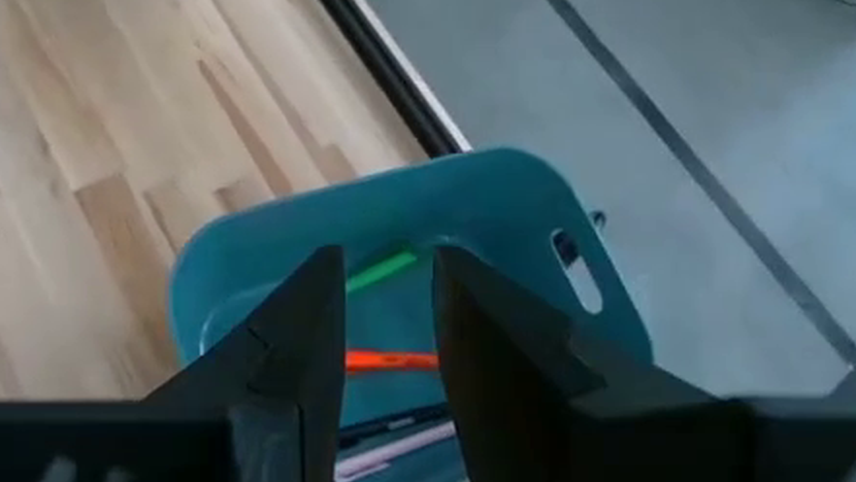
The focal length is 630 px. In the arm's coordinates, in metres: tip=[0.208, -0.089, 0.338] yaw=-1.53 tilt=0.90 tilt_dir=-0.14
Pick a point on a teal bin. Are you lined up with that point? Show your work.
Teal bin: pixel (482, 201)
Spot straight below the gripper: (231, 453)
Offset right in the picture: about 0.166 m
Offset up in the picture: about 0.171 m
Picture right, in the arm's axes = (cos(yaw), sin(yaw)) = (cos(-1.53), sin(-1.53)) = (0.041, -0.999)
Picture up, in the arm's axes = (-sin(yaw), cos(yaw)) = (0.999, 0.041)
Move = offset right * picture right + offset up * picture up = 0.166 * (0.041, -0.999) + 0.171 * (0.999, 0.041) = (0.178, -0.159) m
New position = tip + move = (0.208, -0.089) + (0.178, -0.159) = (0.386, -0.248) m
Length of the move = sqrt(0.178^2 + (-0.159)^2) = 0.239 m
Lined up (within 0.02 m)? 0.239 >= 0.02, so no
